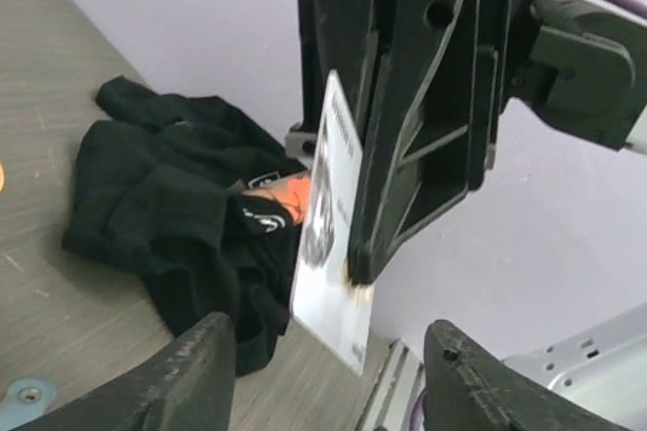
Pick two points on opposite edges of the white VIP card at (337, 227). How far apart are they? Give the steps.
True size: about 6.0 cm
Endpoints: (327, 347), (348, 104)
Size in the image = sqrt((348 - 327)^2 + (347 - 104)^2) = 244 px
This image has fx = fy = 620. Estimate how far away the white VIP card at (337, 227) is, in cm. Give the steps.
Depth = focal length * true size / size in the image = 620 * 6.0 / 244 = 15.2 cm
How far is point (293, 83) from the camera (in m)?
0.739
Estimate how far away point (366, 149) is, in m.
0.167
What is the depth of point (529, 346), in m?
0.757
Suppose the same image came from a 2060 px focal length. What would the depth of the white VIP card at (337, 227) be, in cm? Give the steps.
Depth = focal length * true size / size in the image = 2060 * 6.0 / 244 = 50.7 cm
